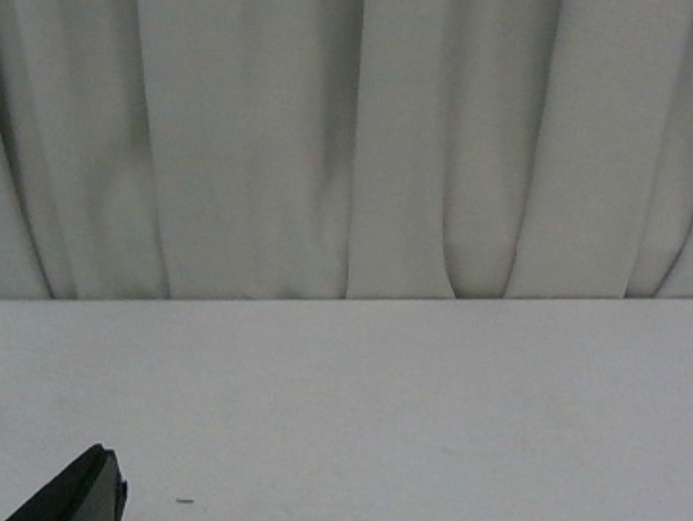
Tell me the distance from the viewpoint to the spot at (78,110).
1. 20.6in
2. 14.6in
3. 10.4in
1.

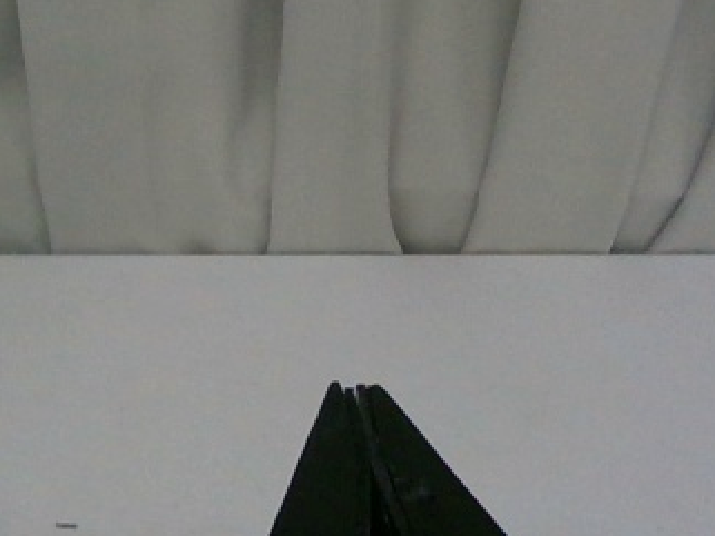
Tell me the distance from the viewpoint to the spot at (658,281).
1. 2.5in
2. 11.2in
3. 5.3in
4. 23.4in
4.

